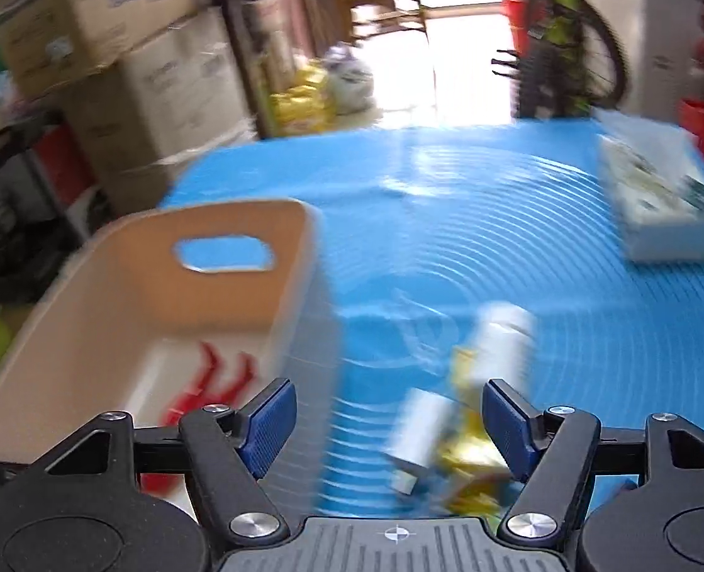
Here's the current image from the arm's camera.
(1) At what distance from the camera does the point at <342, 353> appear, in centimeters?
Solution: 34.0cm
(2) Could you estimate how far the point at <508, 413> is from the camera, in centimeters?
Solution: 10.9cm
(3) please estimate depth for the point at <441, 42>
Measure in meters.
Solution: 2.305m
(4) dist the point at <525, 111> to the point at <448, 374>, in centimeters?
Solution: 45.3cm
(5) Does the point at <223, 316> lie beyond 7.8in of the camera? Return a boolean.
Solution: true
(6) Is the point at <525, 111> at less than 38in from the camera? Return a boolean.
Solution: true
